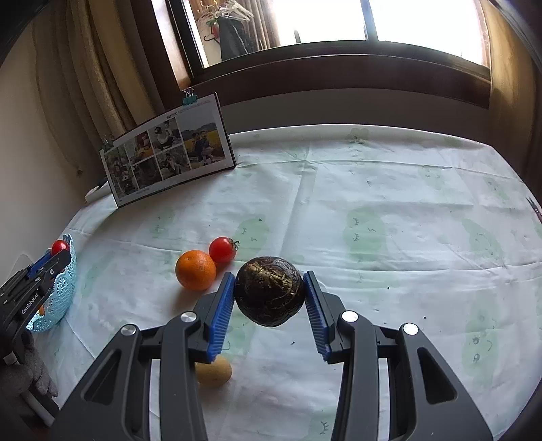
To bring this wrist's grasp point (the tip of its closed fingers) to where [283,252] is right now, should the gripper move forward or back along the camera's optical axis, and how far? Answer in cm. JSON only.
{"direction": "forward", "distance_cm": 7.1}

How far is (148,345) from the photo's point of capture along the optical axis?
61 millimetres

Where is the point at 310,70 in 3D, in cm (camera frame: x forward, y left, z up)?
(50.4, -12.5, 47.1)

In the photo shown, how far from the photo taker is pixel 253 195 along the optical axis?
0.917ft

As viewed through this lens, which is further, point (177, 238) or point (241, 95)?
point (241, 95)

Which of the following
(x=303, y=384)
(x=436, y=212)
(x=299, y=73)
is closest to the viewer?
(x=303, y=384)

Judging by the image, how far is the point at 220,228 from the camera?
0.812ft

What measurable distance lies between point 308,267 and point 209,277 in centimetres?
9.0

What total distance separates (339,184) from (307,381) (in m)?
0.224

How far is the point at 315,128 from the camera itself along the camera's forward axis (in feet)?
1.183

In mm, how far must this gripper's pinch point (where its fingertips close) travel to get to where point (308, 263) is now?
64

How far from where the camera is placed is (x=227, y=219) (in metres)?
0.256

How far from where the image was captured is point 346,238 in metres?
0.193

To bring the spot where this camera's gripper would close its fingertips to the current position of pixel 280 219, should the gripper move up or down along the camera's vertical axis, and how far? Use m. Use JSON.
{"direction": "up", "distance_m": 0.042}

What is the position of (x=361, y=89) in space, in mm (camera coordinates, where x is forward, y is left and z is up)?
(490, -281, 410)

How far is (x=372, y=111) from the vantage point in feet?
1.703

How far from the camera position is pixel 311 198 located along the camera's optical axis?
0.247 meters

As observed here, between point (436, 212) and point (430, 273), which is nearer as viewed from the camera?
point (430, 273)

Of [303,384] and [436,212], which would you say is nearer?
[303,384]

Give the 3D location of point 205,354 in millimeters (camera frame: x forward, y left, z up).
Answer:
(62, 23, -47)

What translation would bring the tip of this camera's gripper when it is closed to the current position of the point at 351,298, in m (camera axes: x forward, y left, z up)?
(0.020, -0.064, -0.022)

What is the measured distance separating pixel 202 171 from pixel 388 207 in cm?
31.0

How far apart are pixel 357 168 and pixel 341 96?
0.414 meters

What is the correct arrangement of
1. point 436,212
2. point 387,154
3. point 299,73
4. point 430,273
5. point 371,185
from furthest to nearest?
point 299,73, point 387,154, point 371,185, point 436,212, point 430,273

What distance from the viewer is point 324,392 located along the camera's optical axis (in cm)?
10.2

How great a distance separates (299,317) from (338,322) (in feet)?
0.270

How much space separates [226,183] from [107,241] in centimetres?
25.2
